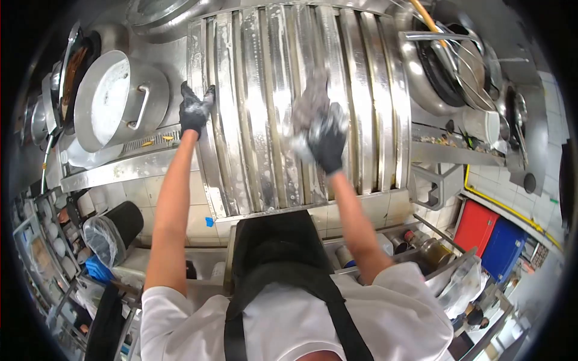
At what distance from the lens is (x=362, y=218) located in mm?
400

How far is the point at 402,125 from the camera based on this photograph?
494 mm

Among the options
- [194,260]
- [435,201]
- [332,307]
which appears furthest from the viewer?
[194,260]

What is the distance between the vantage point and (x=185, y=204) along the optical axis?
12.19 inches

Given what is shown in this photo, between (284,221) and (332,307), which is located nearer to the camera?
(332,307)

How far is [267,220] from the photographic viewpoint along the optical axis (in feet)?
2.527

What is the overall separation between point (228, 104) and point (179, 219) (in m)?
0.305

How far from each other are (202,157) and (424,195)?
6.548 ft

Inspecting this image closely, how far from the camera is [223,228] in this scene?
143.8 centimetres

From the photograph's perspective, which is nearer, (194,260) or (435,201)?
(435,201)

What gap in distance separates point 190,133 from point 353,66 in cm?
46.7

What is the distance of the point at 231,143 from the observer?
451 mm

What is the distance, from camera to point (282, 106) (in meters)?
0.438

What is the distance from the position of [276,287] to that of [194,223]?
57.07 inches

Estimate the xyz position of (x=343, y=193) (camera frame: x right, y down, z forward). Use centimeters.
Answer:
(11.7, 1.8, 41.8)

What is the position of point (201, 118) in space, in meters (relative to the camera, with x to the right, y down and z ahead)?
(-0.218, -0.163, 0.385)

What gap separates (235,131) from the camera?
17.54 inches

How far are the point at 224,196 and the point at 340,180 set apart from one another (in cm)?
31.7

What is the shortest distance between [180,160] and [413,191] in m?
1.815

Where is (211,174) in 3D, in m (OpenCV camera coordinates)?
(-0.221, -0.033, 0.471)

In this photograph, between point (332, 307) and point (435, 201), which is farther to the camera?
point (435, 201)

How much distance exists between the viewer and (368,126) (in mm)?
482

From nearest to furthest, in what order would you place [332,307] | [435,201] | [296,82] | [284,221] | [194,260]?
1. [332,307]
2. [296,82]
3. [284,221]
4. [435,201]
5. [194,260]
